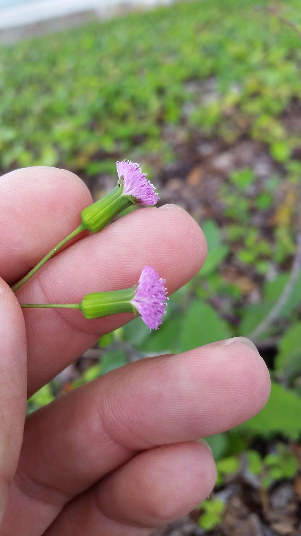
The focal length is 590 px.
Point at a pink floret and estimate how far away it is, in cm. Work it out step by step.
Location: (150, 298)
Edges: (149, 266), (152, 329)
Apparent size = sqrt((152 - 149)^2 + (329 - 266)^2) = 63 px
Actual size ≈ 1.2 cm
Depth = focal length * actual size / apparent size = 590 * 1.2 / 63 = 11.2 cm
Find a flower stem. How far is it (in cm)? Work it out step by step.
Location: (47, 257)
Edges: (13, 290), (83, 224)
Apparent size = sqrt((83 - 13)^2 + (290 - 224)^2) = 96 px
Actual size ≈ 1.9 cm
Depth = focal length * actual size / apparent size = 590 * 1.9 / 96 = 11.7 cm
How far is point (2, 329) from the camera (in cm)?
10.0
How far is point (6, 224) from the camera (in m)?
0.121
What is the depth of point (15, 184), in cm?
12.2
